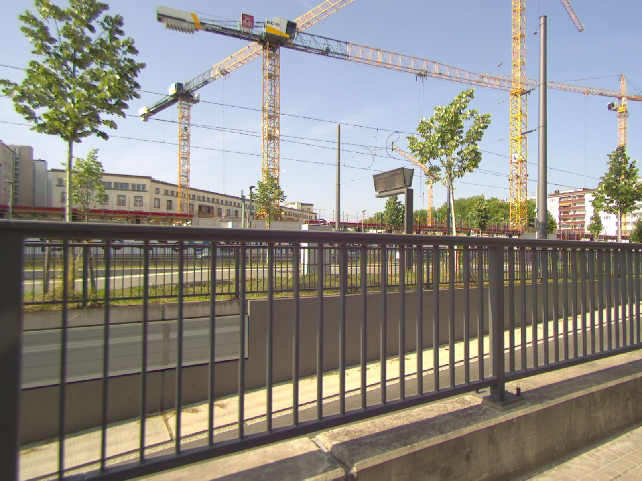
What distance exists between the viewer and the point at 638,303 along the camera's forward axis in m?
3.61

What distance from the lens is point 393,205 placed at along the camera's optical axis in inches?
1196

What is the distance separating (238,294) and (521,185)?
77.2m

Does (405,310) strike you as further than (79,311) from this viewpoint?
Yes

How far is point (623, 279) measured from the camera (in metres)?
3.38

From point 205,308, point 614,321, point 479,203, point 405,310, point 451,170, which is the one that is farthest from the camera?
point 479,203

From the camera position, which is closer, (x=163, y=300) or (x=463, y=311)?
(x=163, y=300)

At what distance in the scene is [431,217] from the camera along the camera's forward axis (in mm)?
59300

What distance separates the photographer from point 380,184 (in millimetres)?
13780

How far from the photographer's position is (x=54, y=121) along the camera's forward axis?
7496mm

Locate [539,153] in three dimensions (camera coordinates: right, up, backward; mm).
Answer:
(8264, 3168, -14691)

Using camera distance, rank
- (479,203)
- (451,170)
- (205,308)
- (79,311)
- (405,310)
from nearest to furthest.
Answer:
(79,311), (205,308), (405,310), (451,170), (479,203)

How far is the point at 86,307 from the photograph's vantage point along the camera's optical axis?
6291 mm

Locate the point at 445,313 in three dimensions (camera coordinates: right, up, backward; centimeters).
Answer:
(321, -181, -1003)

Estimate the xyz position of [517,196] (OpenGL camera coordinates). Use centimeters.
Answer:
(3693, 791, -7299)

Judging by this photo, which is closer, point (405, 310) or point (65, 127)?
point (65, 127)

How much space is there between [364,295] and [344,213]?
43.4 m

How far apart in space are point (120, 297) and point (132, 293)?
1.46m

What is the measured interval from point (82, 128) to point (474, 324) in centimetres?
995

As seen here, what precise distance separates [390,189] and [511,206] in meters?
70.1

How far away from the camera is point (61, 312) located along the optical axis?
616cm

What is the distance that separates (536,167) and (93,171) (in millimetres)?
20725

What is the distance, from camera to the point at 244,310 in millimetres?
7490
